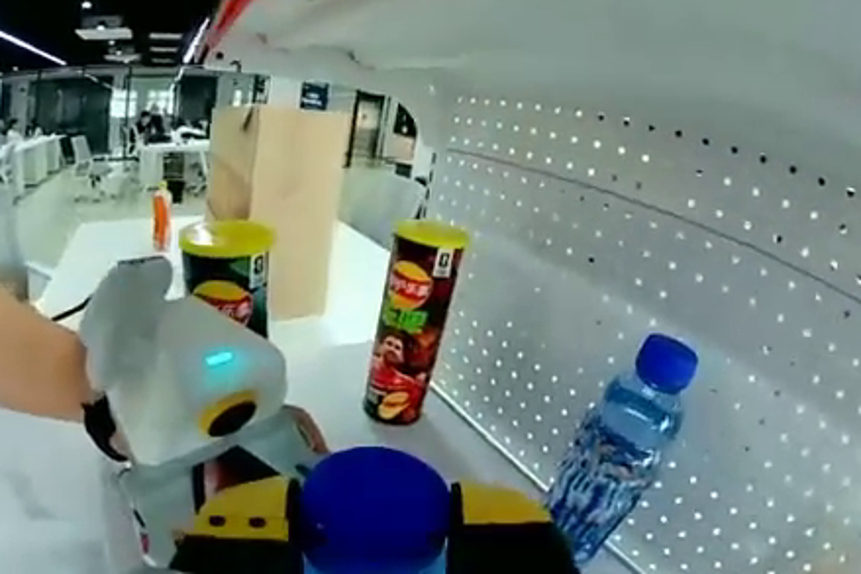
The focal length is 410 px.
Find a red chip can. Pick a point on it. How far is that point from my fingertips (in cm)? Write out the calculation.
Where the fingertips would meet: at (420, 449), depth ≈ 12.8 cm
Red chip can: at (430, 249), depth ≈ 35.1 cm
Forward = object depth − fingertip depth = 35.1 − 12.8 = 22.3 cm
Right of the fingertips ≈ 2.6 cm
Down from the fingertips ≈ -8.2 cm
Total distance = √(forward² + right² + down²) = √(22.3² + 2.6² + (-8.2)²) = 23.9 cm
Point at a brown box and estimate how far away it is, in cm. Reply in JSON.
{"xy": [277, 157], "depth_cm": 79.9}
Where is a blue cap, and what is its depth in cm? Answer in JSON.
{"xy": [373, 500], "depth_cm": 8.8}
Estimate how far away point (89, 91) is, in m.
5.026
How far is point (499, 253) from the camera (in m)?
0.429
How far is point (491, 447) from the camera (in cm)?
40.6
